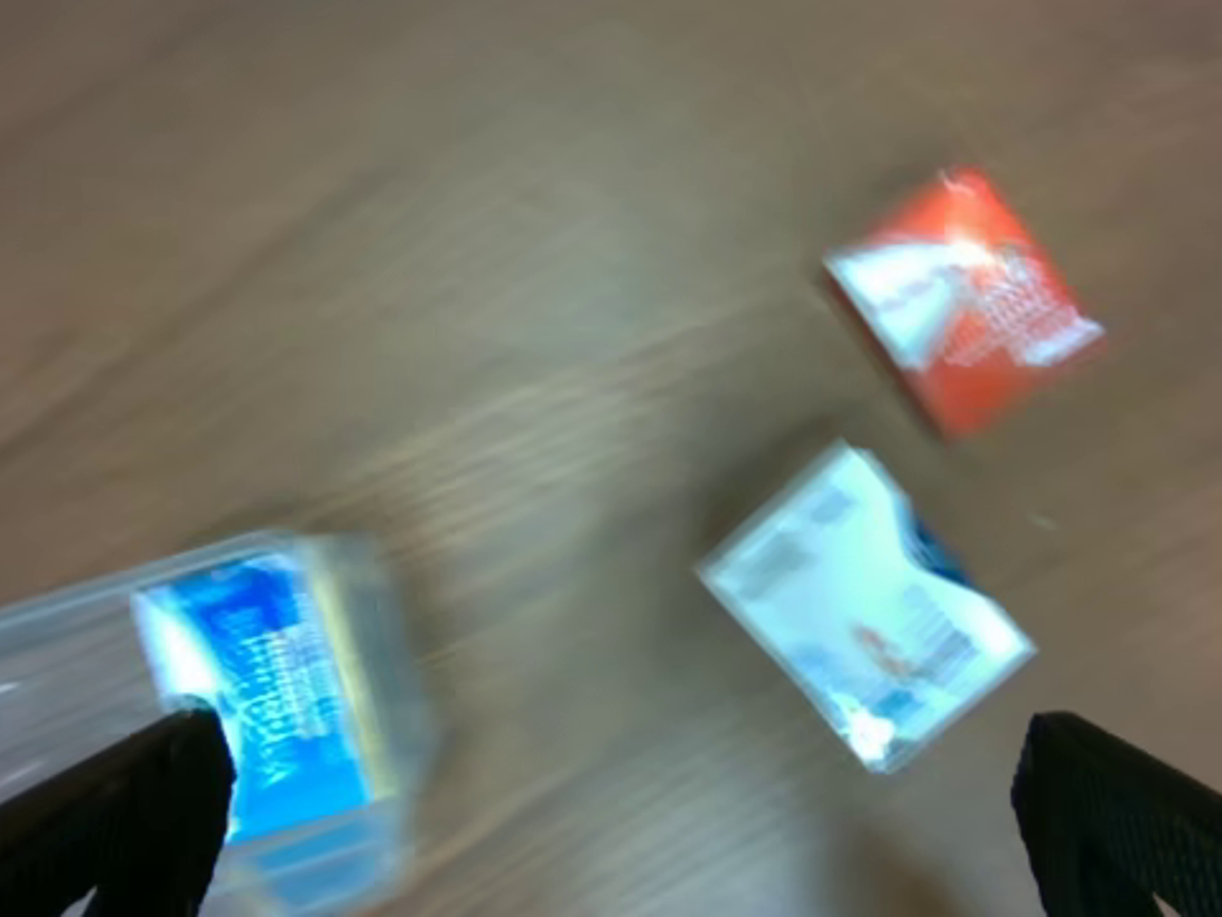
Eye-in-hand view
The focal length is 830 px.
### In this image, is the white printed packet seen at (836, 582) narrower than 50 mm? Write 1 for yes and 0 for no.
0

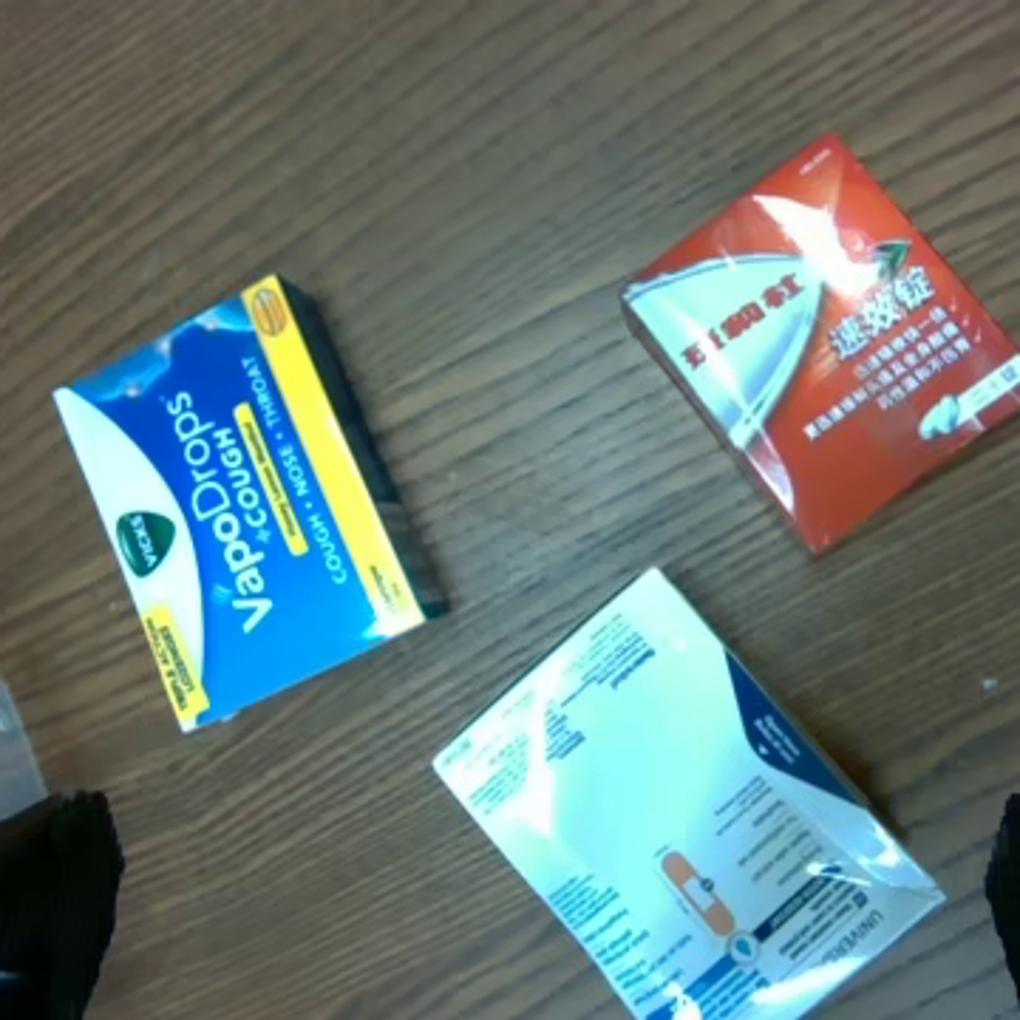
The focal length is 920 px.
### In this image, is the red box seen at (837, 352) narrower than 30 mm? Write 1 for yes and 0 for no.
0

